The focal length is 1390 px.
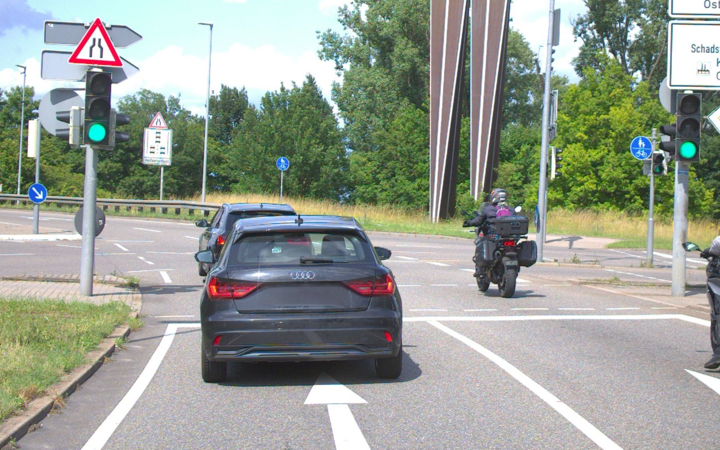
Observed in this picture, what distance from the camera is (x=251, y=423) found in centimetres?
986

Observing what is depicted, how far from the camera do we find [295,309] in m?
11.1

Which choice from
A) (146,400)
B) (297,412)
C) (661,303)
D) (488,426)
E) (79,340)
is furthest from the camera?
(661,303)

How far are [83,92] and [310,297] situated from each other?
36.9 feet

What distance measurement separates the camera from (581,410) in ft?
34.0

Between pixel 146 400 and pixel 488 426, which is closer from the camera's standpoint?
pixel 488 426

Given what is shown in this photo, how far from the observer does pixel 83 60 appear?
69.6 ft

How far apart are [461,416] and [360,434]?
1044 mm

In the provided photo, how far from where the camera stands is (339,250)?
12.3 m

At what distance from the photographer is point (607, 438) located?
9.05 metres

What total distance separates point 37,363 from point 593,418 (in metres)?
4.71

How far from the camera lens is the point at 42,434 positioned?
30.5ft

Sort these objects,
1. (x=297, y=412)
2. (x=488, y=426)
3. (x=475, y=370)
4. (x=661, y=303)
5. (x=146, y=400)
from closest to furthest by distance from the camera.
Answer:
(x=488, y=426) < (x=297, y=412) < (x=146, y=400) < (x=475, y=370) < (x=661, y=303)

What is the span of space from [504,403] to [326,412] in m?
1.39

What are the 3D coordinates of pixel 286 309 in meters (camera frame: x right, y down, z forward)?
(-0.59, 0.67, 11.11)

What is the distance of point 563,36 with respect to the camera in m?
34.1

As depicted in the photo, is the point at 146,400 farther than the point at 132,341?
No

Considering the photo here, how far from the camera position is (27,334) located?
14.2 metres

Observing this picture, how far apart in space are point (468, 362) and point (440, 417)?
3.23m

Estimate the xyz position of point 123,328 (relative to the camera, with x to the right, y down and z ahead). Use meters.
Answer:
(-2.67, 1.15, 15.66)

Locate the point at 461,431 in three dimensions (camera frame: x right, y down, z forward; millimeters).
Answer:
(689, 1389, 9409)

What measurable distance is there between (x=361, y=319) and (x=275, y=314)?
683 mm

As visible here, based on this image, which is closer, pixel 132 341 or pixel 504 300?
pixel 132 341
